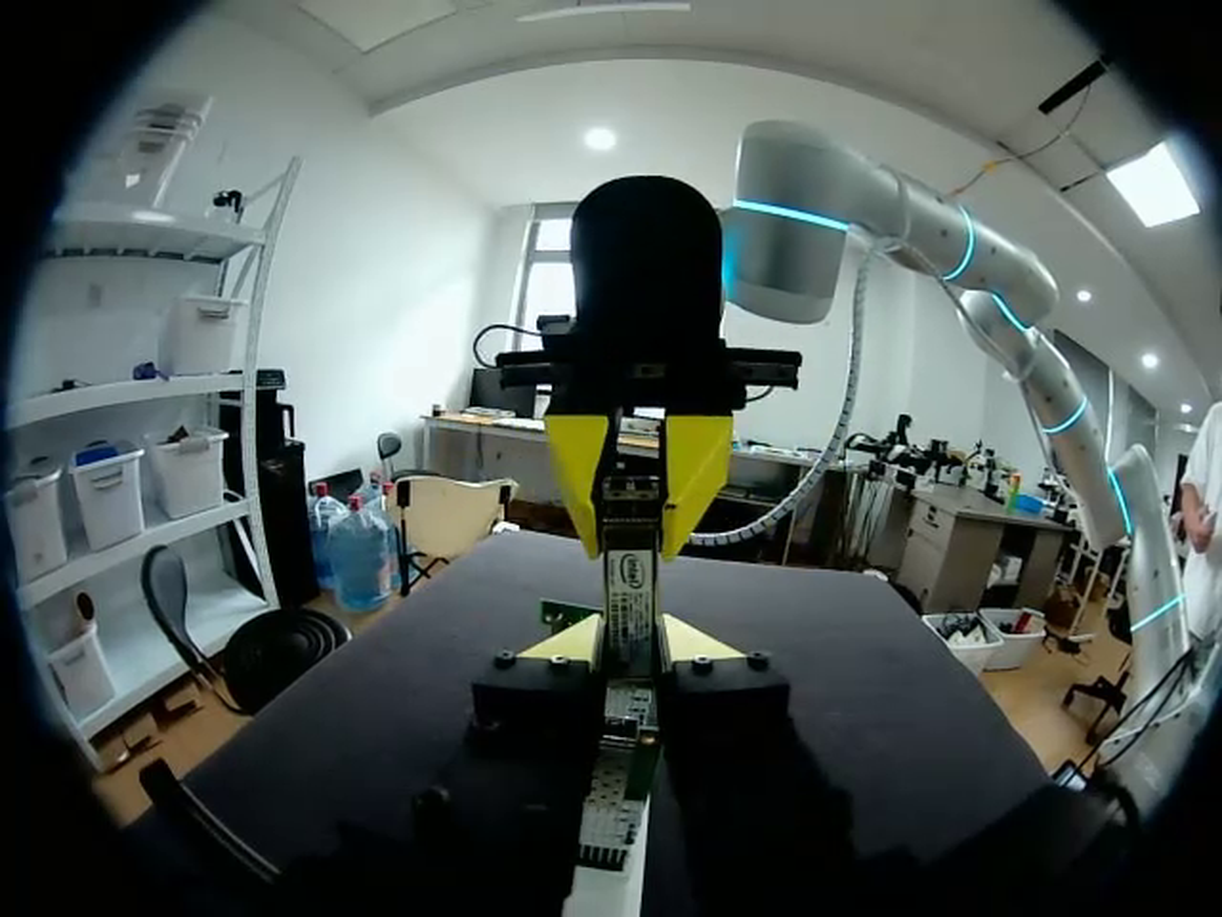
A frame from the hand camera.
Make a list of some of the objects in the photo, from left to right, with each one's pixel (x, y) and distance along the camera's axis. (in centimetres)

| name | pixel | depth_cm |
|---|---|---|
| blue plastic water bottle | [323, 509] | 143.1 |
| blue plastic water bottle | [358, 543] | 138.8 |
| black chair | [388, 446] | 206.2 |
| beige chair | [438, 518] | 131.4 |
| black computer monitor | [485, 390] | 310.3 |

